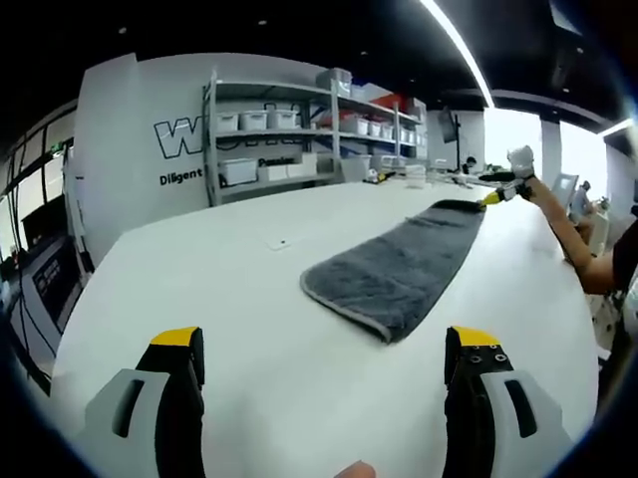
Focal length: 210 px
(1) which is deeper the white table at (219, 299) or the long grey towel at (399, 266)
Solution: The long grey towel
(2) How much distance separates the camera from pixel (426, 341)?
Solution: ~172 mm
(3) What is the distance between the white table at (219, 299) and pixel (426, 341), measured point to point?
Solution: ~249 mm
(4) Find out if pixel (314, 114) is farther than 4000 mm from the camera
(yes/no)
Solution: No
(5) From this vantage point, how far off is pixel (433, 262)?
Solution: ~306 mm
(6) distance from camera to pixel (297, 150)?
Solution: ~2896 mm
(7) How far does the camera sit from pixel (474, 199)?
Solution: ~837 mm
